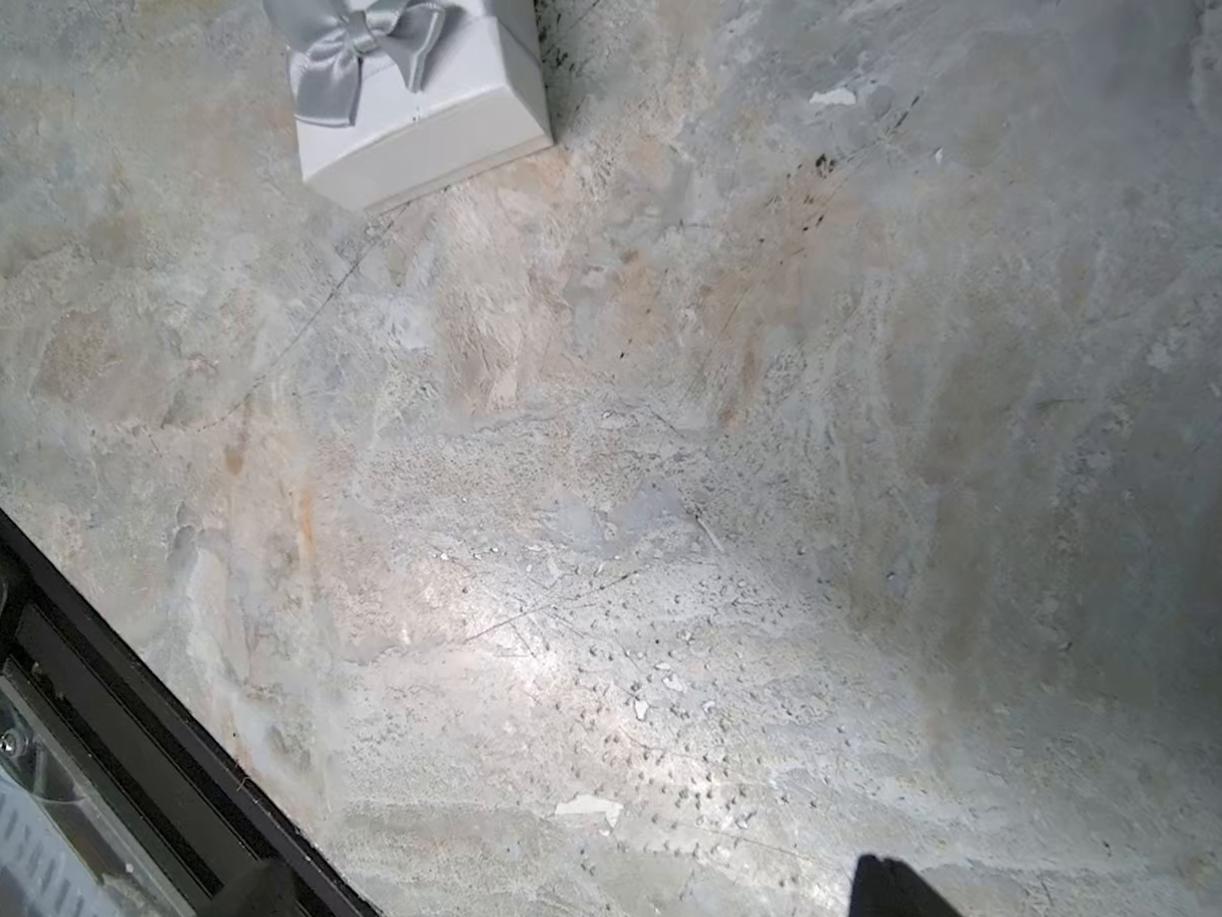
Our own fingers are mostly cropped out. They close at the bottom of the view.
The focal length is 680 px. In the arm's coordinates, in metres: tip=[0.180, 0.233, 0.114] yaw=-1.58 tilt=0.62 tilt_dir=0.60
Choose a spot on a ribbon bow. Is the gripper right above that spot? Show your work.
Ribbon bow: at (337, 34)
Going straight down, the gripper lands at: (706, 717)
Gap right in the image ~ -0.109 m
Gap up in the image ~ 0.195 m
Image right, in the arm's axes = (cos(yaw), sin(yaw)) = (cos(-1.58), sin(-1.58)) = (-0.009, -1.000)
Image up, in the arm's axes = (-sin(yaw), cos(yaw)) = (1.000, -0.009)
Move = gap right * image right + gap up * image up = -0.109 * (-0.009, -1.000) + 0.195 * (1.000, -0.009) = (0.196, 0.107) m
New position = tip + move = (0.180, 0.233) + (0.196, 0.107) = (0.376, 0.340) m
Length of the move = sqrt(0.196**2 + 0.107**2) = 0.223 m
Lined up (within 0.02 m)? 0.223 >= 0.02, so no
